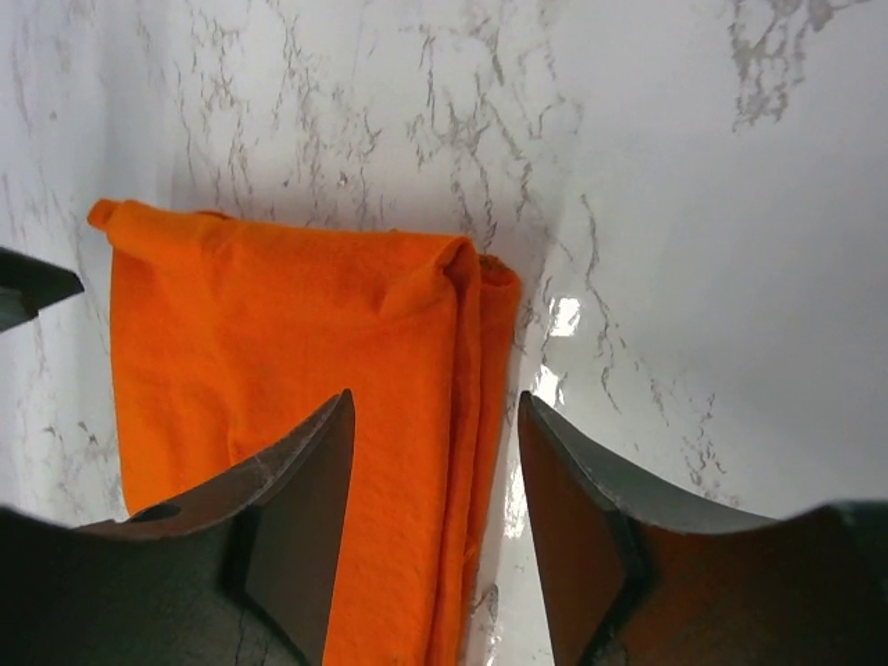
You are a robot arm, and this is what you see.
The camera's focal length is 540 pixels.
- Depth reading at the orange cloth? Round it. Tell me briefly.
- Roughly 9 inches from the viewpoint.
